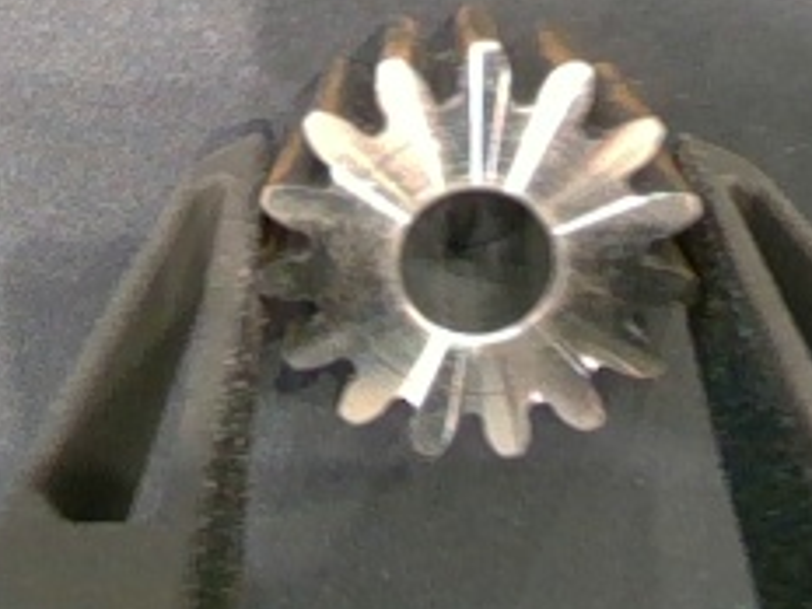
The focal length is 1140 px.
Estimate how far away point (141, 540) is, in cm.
7.3
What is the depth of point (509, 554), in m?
0.148
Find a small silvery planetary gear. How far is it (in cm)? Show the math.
Location: (474, 271)
Endpoints: (405, 400), (565, 58)
Span in pixels = √((565 - 405)² + (400 - 58)²) = 378 px
Physical span ≈ 3.6 cm
Distance from the camera = focal length · physical span / span in pixels = 1140 · 3.6 / 378 = 10.9 cm
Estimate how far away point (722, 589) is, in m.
0.148
